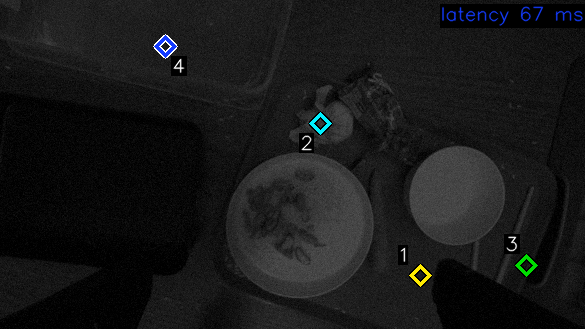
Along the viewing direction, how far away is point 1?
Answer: approx. 407 millimetres
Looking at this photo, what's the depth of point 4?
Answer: approx. 375 millimetres
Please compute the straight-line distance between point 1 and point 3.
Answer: approx. 143 millimetres
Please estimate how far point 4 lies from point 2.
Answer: approx. 220 millimetres
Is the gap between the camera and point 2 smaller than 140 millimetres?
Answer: no
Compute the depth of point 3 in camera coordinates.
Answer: approx. 401 millimetres
